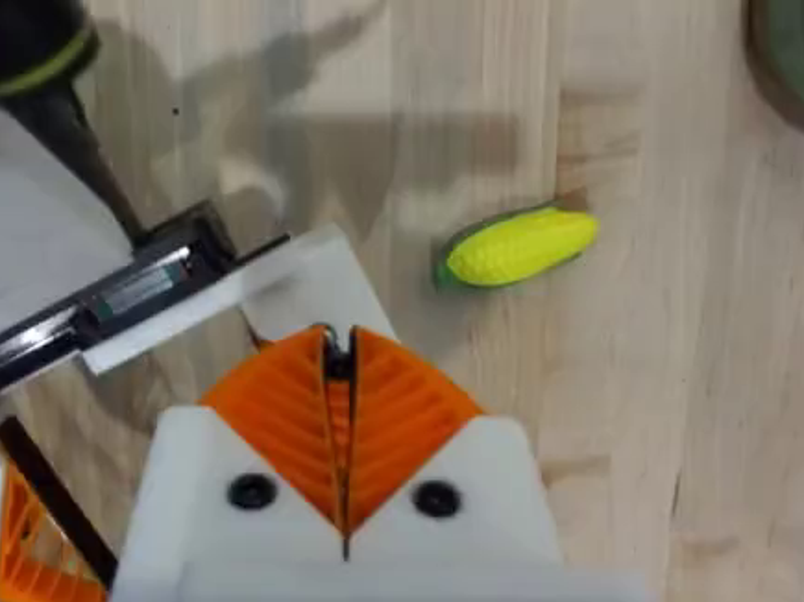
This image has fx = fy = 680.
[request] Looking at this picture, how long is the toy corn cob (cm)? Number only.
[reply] 9.1
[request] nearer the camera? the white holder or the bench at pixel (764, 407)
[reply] white holder
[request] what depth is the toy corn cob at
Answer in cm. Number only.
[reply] 35.9
